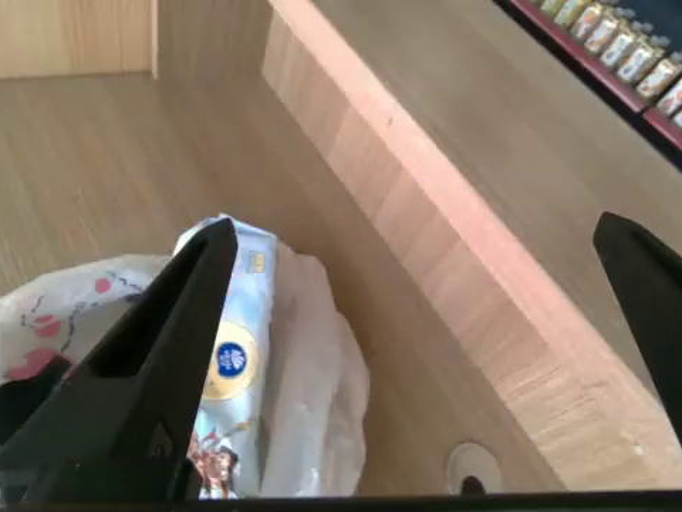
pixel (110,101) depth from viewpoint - 535 millimetres
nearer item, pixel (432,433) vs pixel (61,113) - Pixel (432,433)
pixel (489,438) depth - 430 millimetres
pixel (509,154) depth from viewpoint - 223 millimetres
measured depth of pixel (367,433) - 405 millimetres
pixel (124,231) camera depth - 445 millimetres
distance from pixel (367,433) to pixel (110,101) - 446 millimetres
